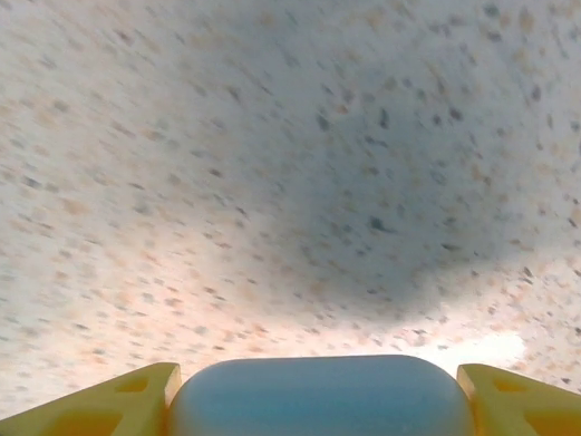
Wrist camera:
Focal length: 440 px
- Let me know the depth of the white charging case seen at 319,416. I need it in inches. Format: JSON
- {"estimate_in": 2.8}
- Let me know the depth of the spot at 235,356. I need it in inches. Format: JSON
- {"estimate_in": 5.6}
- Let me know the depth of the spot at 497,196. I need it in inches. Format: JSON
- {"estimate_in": 4.3}
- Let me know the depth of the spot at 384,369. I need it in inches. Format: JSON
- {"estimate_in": 3.0}
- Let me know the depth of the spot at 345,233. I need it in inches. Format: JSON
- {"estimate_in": 4.8}
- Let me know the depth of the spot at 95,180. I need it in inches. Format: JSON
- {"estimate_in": 5.5}
